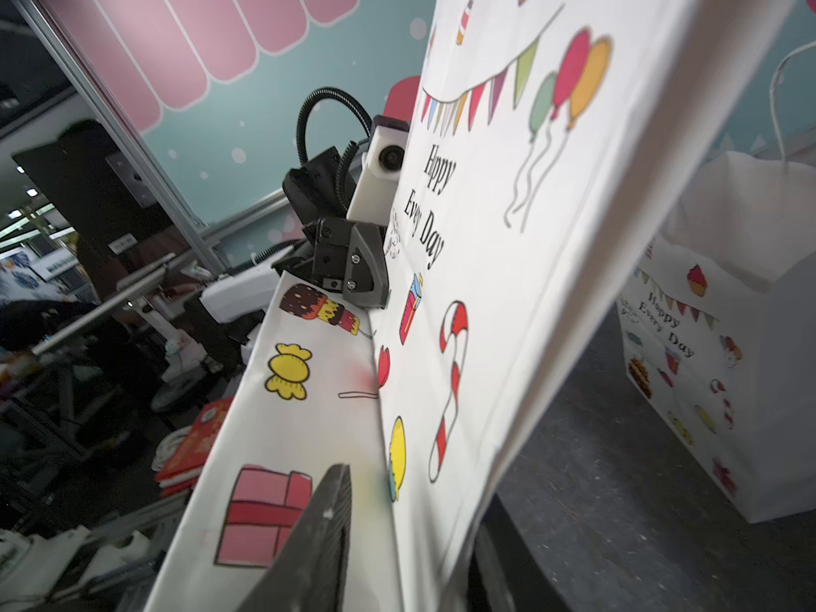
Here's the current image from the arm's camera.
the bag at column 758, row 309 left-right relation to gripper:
right
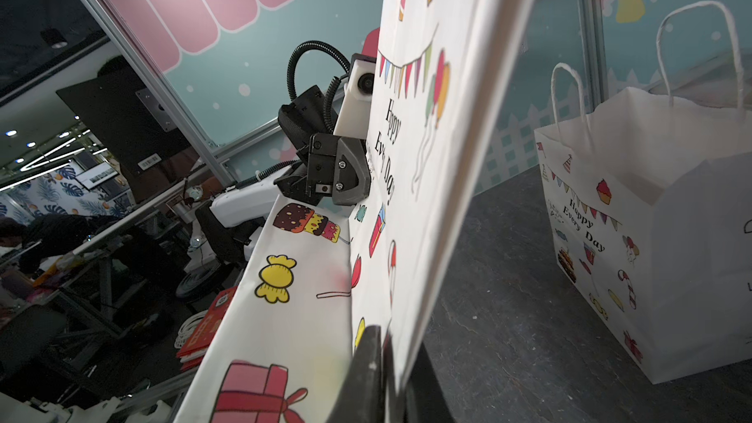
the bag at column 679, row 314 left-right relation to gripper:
right
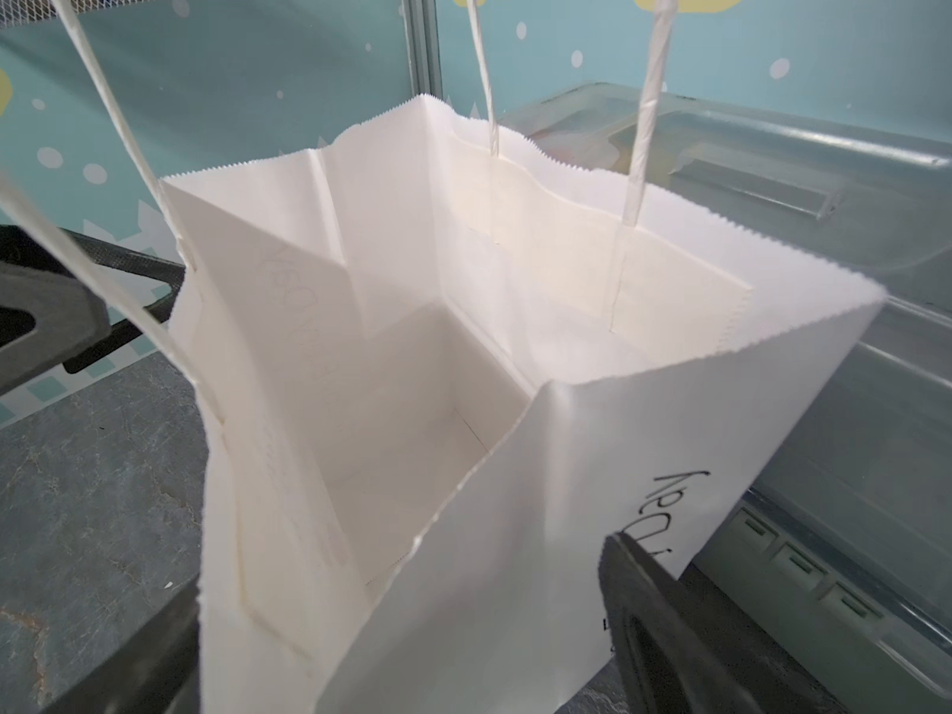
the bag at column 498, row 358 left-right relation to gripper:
right
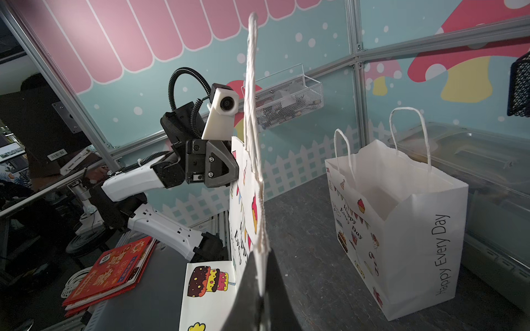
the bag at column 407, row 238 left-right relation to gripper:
right
